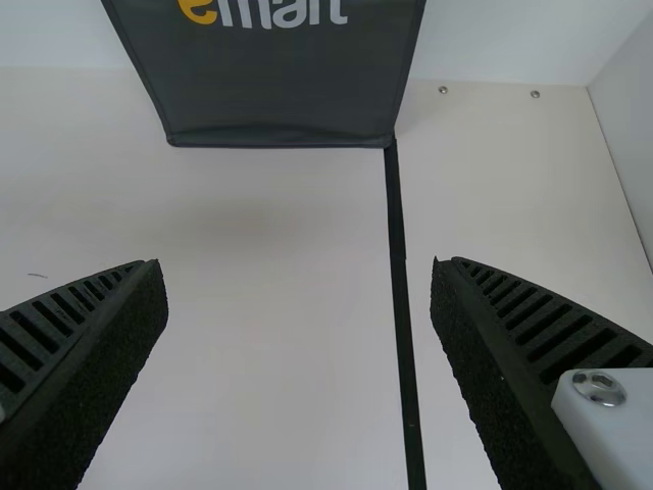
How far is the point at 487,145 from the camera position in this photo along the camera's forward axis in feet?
1.812

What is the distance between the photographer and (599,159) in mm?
552

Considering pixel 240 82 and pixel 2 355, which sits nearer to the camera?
pixel 2 355

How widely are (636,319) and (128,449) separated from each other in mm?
562

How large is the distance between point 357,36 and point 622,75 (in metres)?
0.406

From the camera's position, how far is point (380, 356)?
0.425m

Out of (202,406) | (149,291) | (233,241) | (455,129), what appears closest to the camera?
(149,291)

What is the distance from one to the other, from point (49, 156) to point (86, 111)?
0.081m

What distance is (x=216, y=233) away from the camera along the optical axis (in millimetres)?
476

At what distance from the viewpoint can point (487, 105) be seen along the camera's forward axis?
584 mm

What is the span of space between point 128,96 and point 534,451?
0.634 meters

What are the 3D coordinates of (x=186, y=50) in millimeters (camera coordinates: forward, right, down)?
(392, -139, -191)

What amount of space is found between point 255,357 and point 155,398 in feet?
0.344

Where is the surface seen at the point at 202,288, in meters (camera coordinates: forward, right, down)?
(0.447, -0.139, 0.049)

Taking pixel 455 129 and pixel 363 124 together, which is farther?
pixel 455 129

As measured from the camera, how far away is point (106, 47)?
0.548 m

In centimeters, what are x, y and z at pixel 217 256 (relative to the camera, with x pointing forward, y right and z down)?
(46.3, -12.7, 1.4)

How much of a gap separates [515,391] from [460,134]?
543mm

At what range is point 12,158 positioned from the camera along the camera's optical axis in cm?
50.8

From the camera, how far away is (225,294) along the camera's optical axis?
0.445 m

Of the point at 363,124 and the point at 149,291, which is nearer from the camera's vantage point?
the point at 149,291

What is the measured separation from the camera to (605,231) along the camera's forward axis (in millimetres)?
504

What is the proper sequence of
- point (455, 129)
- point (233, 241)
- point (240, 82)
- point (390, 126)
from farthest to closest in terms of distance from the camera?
1. point (455, 129)
2. point (390, 126)
3. point (233, 241)
4. point (240, 82)
